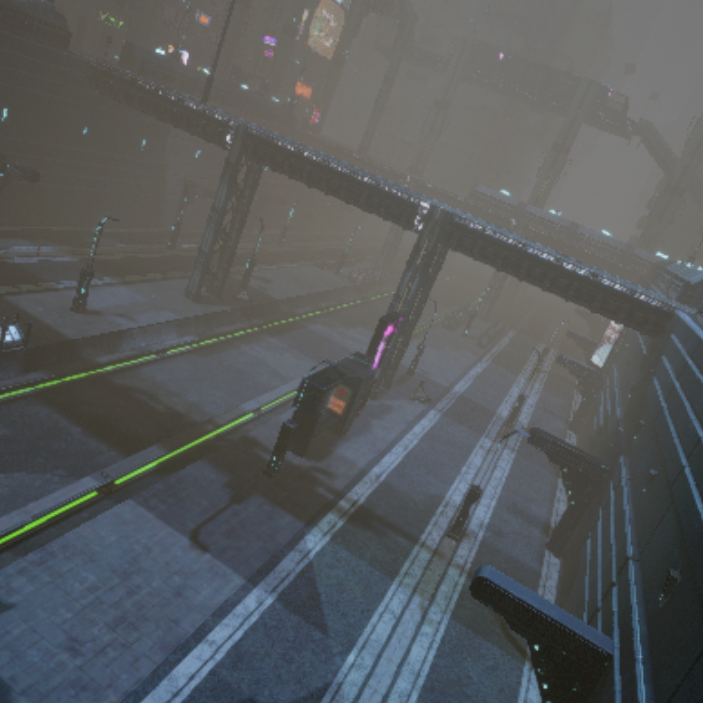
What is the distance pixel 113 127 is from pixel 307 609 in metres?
38.3

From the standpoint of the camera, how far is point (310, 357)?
4069cm

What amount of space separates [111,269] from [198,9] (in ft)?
115

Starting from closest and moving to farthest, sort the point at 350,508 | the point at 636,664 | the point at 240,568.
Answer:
1. the point at 636,664
2. the point at 240,568
3. the point at 350,508

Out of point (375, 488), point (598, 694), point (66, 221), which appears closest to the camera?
point (598, 694)

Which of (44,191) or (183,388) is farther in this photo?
(44,191)

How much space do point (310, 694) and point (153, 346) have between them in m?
20.8

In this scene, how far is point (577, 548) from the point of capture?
25.2 metres

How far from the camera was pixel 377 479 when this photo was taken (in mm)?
27301

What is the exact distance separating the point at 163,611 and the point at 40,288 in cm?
2241

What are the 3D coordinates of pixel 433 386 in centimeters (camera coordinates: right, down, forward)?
(591, 237, 4106)

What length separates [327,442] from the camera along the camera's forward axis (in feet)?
93.9

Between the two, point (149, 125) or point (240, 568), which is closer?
point (240, 568)

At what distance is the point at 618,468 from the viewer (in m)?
23.4

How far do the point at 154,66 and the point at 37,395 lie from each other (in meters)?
30.2

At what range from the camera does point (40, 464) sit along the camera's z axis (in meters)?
22.1

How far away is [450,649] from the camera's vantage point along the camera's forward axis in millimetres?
19478

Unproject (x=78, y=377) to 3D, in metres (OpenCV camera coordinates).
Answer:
(-12.64, 1.12, 27.73)

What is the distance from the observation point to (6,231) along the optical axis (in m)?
38.6

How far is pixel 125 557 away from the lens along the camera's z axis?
1824 cm

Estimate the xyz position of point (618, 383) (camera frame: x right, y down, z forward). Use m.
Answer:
(16.85, 1.90, 35.98)

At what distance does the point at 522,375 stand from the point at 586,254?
58.3ft

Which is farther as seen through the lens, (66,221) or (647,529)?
(66,221)
